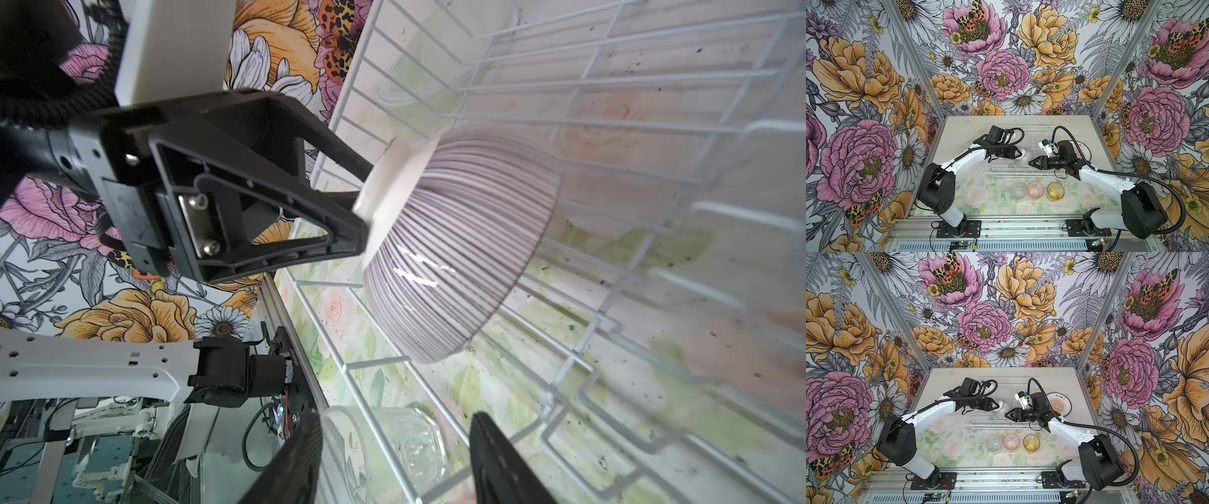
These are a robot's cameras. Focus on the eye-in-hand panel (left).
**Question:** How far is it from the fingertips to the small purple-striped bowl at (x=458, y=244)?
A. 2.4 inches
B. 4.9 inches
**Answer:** A

